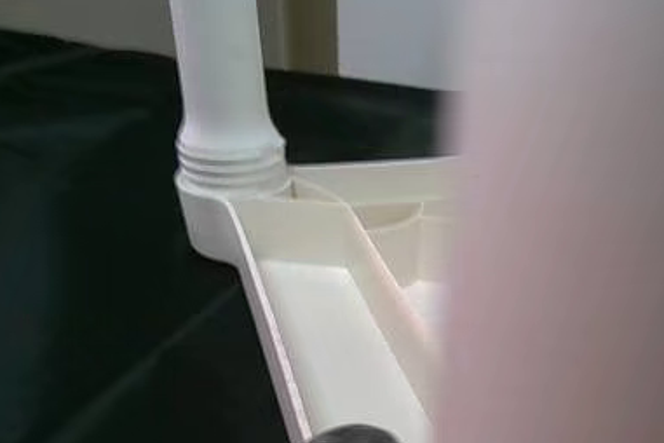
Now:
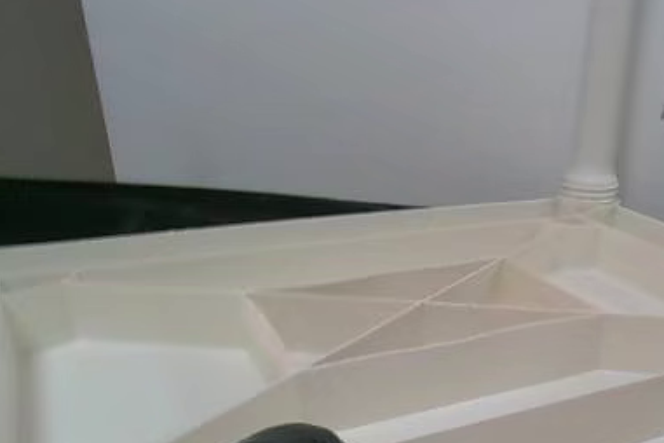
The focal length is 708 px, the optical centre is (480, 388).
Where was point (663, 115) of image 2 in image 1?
out of view
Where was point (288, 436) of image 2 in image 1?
on the gripper
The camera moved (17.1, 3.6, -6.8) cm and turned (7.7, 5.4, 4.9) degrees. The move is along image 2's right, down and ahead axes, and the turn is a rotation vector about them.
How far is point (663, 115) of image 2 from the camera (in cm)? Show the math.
Same point in image 1: out of view, so can't triangulate
Estimated depth ≈ 50.9 cm
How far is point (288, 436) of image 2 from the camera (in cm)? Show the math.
Same point in image 1: it moves with the camera, so can't triangulate
Estimated depth ≈ 9.1 cm
